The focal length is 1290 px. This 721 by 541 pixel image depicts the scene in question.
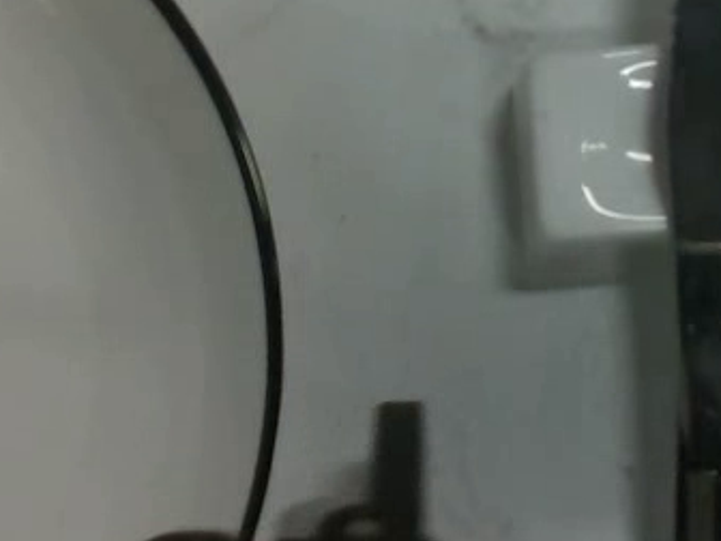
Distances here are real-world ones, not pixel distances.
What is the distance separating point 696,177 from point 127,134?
0.301ft

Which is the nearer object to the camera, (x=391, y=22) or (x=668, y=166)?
(x=668, y=166)

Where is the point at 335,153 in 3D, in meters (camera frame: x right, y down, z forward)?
(-0.004, -0.019, 0.215)

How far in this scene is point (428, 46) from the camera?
21.6 cm

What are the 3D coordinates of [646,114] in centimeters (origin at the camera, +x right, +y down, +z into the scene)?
(4.4, -2.4, 19.5)

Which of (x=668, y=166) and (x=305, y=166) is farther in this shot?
(x=305, y=166)

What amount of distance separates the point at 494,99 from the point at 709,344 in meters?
0.05

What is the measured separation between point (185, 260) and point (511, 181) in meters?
0.06

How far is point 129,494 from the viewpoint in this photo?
0.21 m

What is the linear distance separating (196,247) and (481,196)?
47 mm

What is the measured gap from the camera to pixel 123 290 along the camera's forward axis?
213 millimetres

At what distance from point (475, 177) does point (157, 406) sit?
63 millimetres

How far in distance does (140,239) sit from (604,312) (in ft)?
0.25

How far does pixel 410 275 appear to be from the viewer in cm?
21.2

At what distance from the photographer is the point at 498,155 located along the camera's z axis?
213mm

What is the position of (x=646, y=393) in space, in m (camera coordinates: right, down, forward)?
(0.046, 0.020, 0.207)

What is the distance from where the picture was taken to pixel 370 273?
0.21m

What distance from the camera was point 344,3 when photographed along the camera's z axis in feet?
0.71

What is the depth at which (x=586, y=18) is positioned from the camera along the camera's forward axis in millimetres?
214

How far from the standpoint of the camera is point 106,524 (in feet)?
0.69
